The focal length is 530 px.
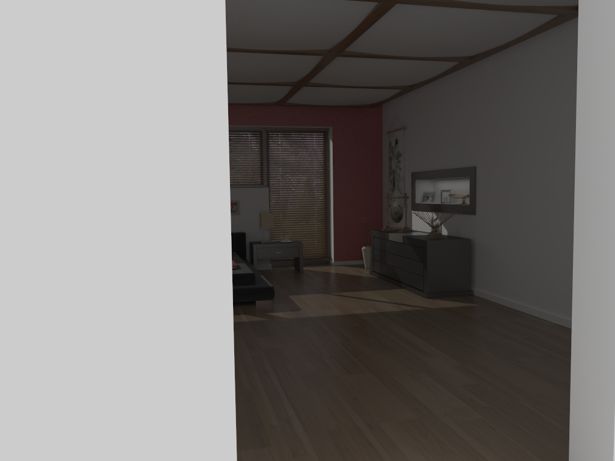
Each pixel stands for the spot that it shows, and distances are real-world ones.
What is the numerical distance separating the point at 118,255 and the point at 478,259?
4.86 meters

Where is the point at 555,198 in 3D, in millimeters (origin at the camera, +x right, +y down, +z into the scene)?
(2063, -263, 4435)

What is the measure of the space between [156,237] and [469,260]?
15.8 feet

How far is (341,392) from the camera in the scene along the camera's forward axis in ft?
9.84

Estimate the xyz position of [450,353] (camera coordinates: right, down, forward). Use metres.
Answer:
(0.99, 0.85, 3.67)

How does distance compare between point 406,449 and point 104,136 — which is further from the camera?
point 406,449

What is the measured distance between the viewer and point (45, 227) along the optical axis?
4.20 feet

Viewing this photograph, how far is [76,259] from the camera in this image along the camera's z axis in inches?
51.2

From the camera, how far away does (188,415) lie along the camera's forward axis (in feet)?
4.56

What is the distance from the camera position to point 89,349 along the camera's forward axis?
132 cm

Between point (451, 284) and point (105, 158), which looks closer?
point (105, 158)

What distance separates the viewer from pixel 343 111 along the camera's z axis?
802 cm

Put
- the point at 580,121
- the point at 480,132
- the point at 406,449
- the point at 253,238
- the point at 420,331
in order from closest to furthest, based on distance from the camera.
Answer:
the point at 580,121, the point at 406,449, the point at 420,331, the point at 480,132, the point at 253,238

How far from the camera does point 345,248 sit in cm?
817

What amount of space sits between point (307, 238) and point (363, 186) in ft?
3.81

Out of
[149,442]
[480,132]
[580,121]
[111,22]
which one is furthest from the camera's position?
[480,132]

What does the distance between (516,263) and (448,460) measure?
3149 mm

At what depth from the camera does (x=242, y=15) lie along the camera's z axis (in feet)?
12.0

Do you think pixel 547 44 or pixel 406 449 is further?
pixel 547 44

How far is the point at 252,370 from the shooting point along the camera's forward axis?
134 inches

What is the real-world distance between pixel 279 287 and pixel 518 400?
148 inches

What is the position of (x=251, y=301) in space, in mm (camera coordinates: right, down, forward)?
(-577, 739, 5534)

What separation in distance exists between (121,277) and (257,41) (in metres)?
3.31
